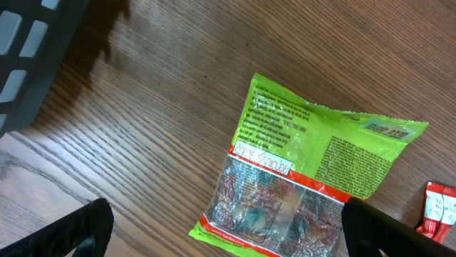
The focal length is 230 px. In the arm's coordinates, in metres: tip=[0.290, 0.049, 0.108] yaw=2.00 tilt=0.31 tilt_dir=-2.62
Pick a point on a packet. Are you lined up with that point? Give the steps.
Packet: at (312, 153)
Going straight down, the gripper lands at: (232, 150)
Error right in the image ≈ 0.065 m
Error up in the image ≈ 0.001 m
Image right, in the arm's axes = (cos(yaw), sin(yaw)) = (cos(2.00), sin(2.00)) = (-0.416, 0.909)
Image up, in the arm's axes = (-sin(yaw), cos(yaw)) = (-0.909, -0.416)
Move = error right × image right + error up × image up = 0.065 × (-0.416, 0.909) + 0.001 × (-0.909, -0.416) = (-0.028, 0.059) m
Target = tip + move = (0.290, 0.049) + (-0.028, 0.059) = (0.262, 0.108) m
Distance to move = √((-0.028)² + 0.059²) = 0.065 m
Lined up (within 0.02 m)? 0.065 ≥ 0.02, so no
